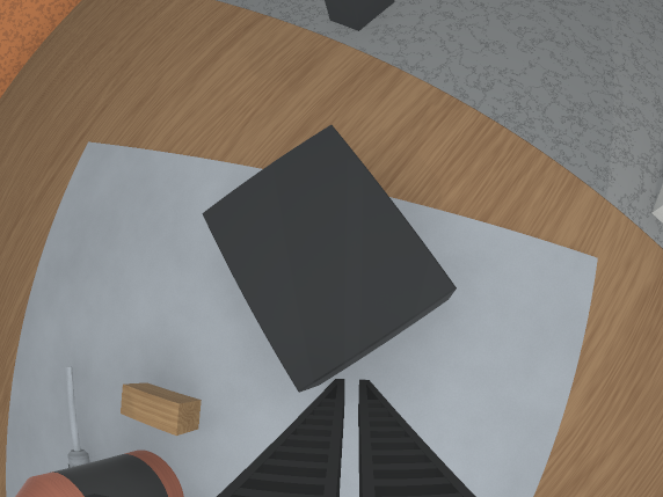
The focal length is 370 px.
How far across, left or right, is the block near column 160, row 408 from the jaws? My estimate is 10.1 centimetres left.
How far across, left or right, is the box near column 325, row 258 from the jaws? My estimate is 1.1 centimetres left.
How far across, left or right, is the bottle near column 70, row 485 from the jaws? My estimate is 12.9 centimetres left.
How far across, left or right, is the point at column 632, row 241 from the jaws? My estimate is 16.1 centimetres right.
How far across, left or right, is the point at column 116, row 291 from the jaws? My estimate is 15.9 centimetres left.
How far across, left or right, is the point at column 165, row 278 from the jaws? My estimate is 11.6 centimetres left.
